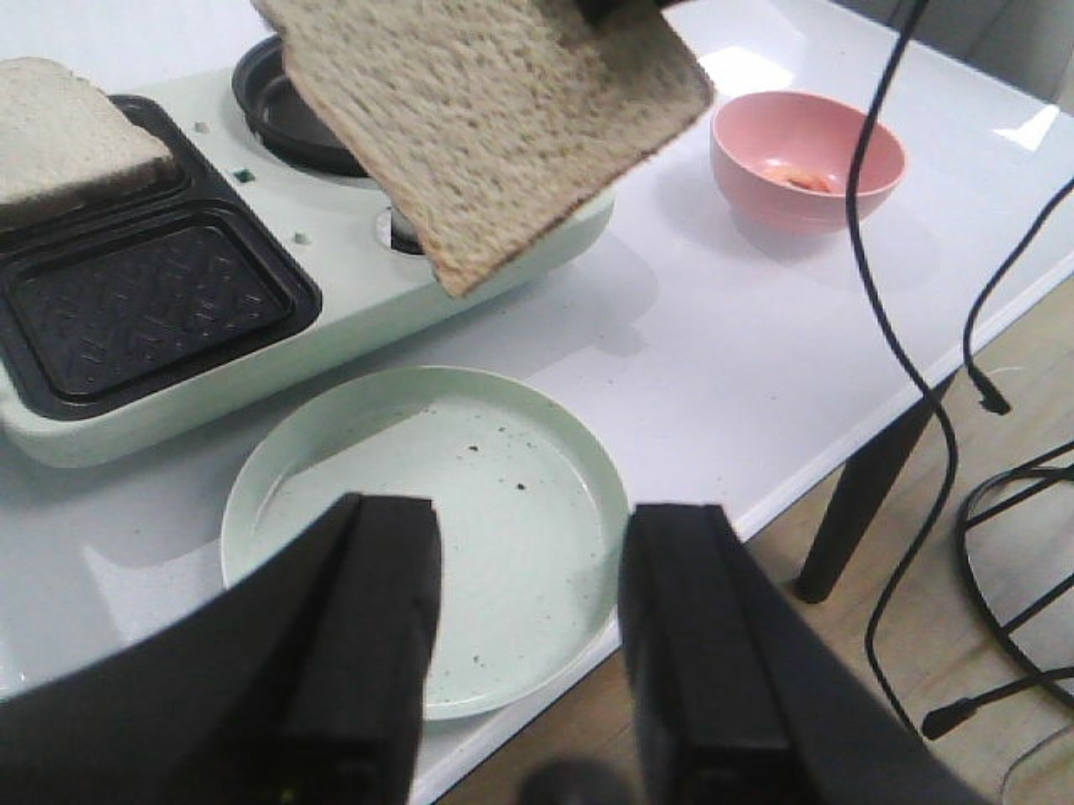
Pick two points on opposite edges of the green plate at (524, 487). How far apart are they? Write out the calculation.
Real span: about 18.2 cm
Edge pixels: (284, 421), (600, 633)
Span in pixels = sqrt((600 - 284)^2 + (633 - 421)^2) = 381 px
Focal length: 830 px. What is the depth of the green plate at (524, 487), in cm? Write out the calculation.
Depth = focal length * real span / span in pixels = 830 * 18.2 / 381 = 39.6 cm
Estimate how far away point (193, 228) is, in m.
0.45
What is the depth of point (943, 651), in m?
1.21
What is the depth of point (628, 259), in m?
0.56
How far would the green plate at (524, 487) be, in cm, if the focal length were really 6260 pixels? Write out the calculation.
Depth = focal length * real span / span in pixels = 6260 * 18.2 / 381 = 299.0 cm
